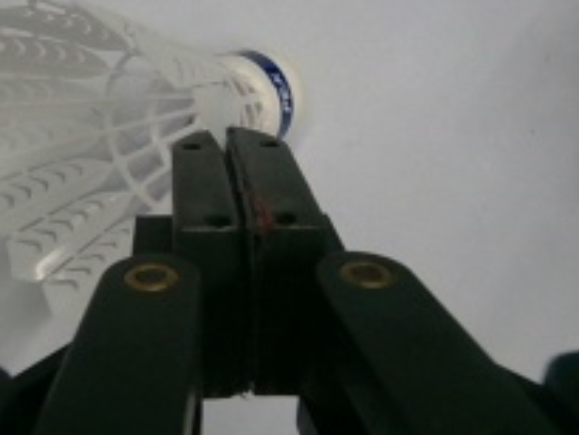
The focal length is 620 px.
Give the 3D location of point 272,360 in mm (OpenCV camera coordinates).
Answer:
(-3, 21, 92)

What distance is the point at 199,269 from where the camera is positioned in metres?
0.089

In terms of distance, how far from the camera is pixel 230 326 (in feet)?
0.297

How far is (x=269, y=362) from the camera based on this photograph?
0.301 feet

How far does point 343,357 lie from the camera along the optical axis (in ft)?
0.244

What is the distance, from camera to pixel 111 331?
6.9cm

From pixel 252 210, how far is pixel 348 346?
31mm

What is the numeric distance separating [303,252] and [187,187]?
25 mm

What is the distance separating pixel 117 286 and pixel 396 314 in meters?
0.035

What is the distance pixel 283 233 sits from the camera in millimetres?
90

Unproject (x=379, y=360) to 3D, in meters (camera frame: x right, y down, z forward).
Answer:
(0.009, 0.015, 0.068)

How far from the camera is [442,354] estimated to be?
70 mm

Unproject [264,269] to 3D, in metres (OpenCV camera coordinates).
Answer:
(-0.004, 0.008, 0.089)

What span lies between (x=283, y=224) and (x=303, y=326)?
1.5 cm

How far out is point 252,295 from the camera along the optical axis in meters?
0.090

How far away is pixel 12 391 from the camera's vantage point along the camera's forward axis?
61 mm
